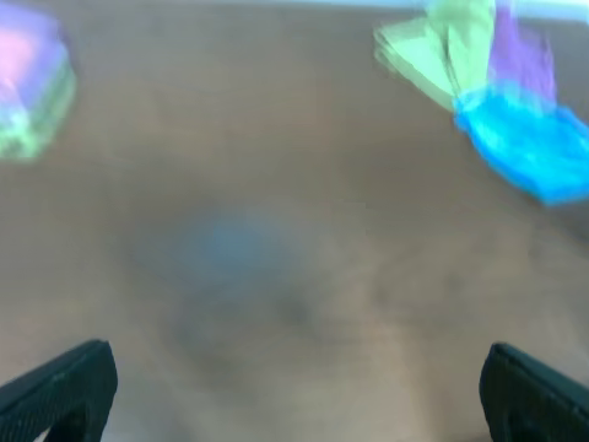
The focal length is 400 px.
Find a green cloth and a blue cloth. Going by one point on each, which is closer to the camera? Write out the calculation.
Green cloth: pixel (435, 47), depth ≈ 69.3 cm
Blue cloth: pixel (560, 158), depth ≈ 58.1 cm
Depths: 58.1 < 69.3
Closer to the camera: blue cloth
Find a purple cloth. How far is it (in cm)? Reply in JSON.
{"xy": [522, 59], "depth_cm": 74.3}
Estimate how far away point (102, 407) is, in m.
0.09
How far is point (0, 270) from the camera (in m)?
0.36
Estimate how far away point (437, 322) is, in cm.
43.1
